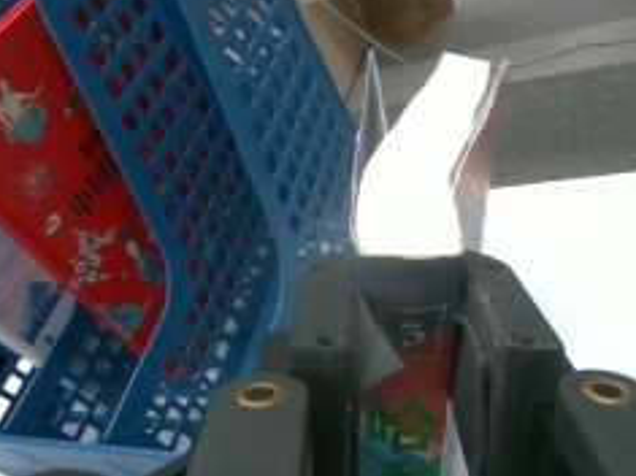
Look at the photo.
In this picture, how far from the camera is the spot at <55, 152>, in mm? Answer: It's about 328 mm away.
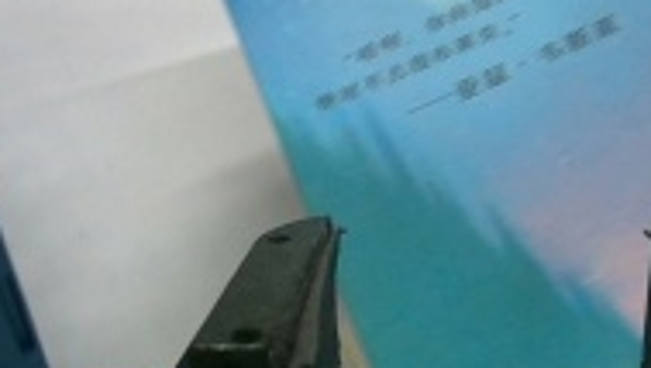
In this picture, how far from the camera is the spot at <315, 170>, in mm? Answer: It's about 168 mm away.
